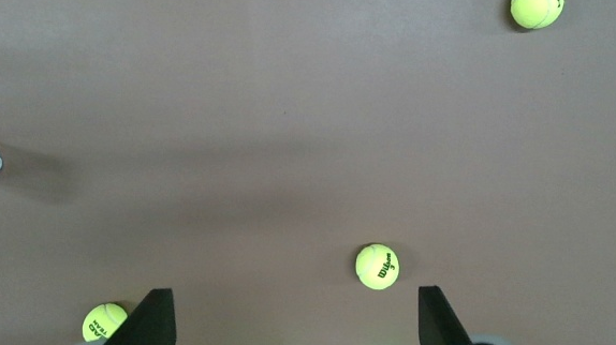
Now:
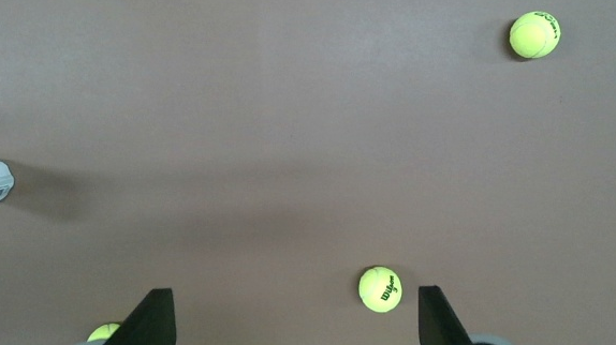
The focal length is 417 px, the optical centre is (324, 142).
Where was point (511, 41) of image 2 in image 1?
[512, 10]
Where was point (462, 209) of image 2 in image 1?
[460, 185]
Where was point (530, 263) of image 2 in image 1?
[529, 238]
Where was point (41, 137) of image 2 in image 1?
[27, 117]
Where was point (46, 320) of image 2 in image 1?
[43, 301]
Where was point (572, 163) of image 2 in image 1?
[573, 137]
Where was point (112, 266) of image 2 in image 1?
[106, 246]
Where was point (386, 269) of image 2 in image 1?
[383, 246]
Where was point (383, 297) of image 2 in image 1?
[380, 274]
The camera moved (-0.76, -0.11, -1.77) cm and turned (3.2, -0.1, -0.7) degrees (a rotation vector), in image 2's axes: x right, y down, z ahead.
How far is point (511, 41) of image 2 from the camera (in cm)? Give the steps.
Same point in image 1: (512, 10)
Lens distortion: small
With the camera's turn undone = (512, 10) rotated by (-3.2, 0.1, 0.7) degrees = (511, 37)
Disparity in y = 37 - 41 = -4 px, too small to triangulate
Estimated depth ≈ 61.8 cm
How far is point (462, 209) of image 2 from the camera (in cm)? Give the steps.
Same point in image 1: (460, 185)
Lens distortion: small
With the camera's turn undone = (460, 185) rotated by (-3.2, 0.1, 0.7) degrees = (461, 210)
Disparity in x = 461 - 462 = -1 px, too small to triangulate
Estimated depth ≈ 67.6 cm
